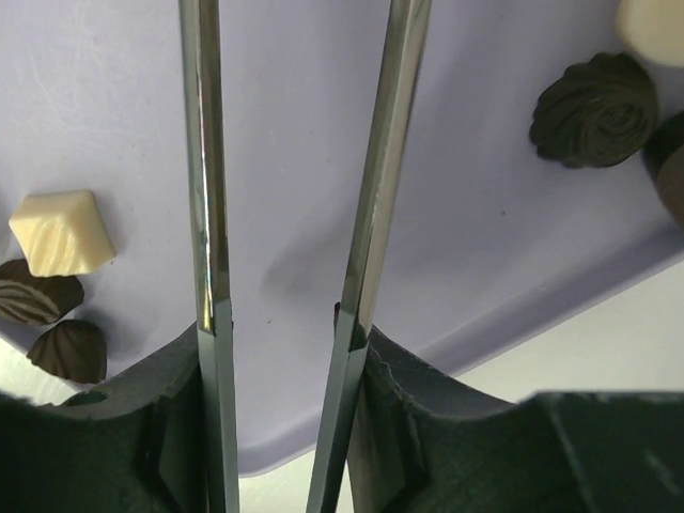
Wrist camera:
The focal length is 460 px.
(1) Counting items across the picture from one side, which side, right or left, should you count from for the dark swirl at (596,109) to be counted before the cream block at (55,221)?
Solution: right
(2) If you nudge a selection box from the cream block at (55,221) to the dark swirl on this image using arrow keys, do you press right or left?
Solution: right
